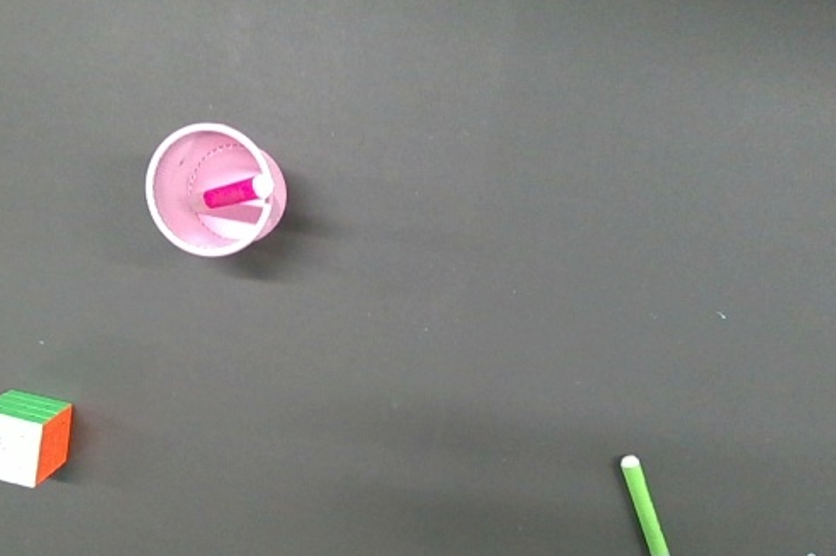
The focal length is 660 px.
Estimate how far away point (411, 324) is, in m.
0.564
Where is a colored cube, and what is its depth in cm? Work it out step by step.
Pixel: (19, 438)
Endpoints: (10, 482), (29, 393)
Size in pixels = √((29 - 10)² + (482 - 393)²) = 91 px
True size ≈ 8.2 cm
Distance from the camera = focal length · true size / size in pixels = 660 · 8.2 / 91 = 59.5 cm
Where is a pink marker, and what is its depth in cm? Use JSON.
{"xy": [250, 190], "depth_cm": 45.6}
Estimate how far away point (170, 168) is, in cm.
47.7
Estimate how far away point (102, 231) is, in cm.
56.4
